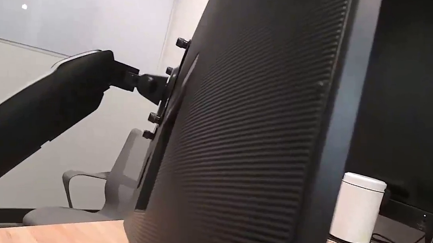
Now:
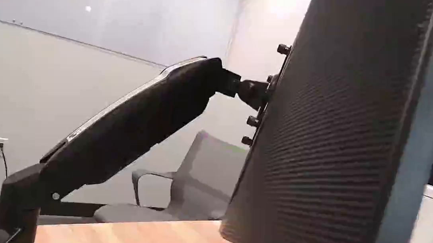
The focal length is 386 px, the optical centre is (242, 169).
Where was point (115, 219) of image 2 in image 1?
[39, 222]
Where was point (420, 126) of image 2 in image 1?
moved
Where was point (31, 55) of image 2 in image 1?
out of view
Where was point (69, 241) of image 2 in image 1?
out of view
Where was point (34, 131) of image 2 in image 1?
out of view
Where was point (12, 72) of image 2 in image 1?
out of view
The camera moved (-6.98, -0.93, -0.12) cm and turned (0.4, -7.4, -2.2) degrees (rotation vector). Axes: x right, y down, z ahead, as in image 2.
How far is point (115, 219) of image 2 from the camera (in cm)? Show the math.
Same point in image 1: (39, 222)
Lens distortion: too large to triangulate
Estimated depth ~ 152.6 cm
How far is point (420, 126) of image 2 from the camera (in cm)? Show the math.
Same point in image 1: it moved, so can't triangulate
Estimated depth ~ 8.1 cm
